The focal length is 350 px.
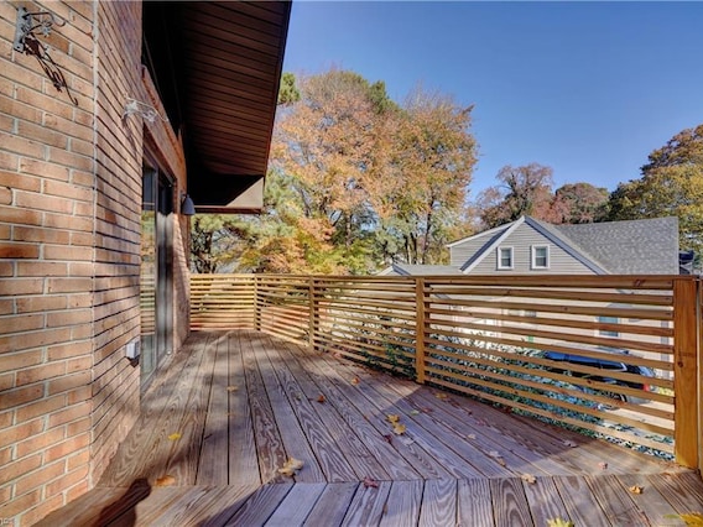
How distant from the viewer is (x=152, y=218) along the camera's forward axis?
12.6ft

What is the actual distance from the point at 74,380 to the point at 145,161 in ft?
7.67

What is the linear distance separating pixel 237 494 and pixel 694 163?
92.7 ft

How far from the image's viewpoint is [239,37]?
129 inches

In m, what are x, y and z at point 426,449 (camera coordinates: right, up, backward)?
(0.45, -1.11, -2.08)

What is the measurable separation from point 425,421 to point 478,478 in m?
0.74

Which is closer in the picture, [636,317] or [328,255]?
[636,317]

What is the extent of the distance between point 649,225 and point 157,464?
1782 cm

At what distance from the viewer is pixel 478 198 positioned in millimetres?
22824

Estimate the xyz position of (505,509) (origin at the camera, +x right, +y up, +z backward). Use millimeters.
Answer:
(693, -1101, -1546)

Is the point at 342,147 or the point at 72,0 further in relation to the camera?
the point at 342,147

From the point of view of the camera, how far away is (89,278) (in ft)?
5.72

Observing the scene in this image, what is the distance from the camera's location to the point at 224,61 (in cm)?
368

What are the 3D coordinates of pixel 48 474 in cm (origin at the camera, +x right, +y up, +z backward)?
(-132, -92, -158)

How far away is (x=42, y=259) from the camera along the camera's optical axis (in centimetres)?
155

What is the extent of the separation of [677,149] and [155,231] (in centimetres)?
2891

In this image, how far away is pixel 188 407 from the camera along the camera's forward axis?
2.83m

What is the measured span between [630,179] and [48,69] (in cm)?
2971

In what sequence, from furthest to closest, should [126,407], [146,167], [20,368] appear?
[146,167] → [126,407] → [20,368]

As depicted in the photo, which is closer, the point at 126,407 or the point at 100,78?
the point at 100,78

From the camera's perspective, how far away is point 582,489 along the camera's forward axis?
1667 millimetres

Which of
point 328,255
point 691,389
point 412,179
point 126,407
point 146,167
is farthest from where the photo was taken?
point 412,179

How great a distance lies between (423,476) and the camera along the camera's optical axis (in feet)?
5.89
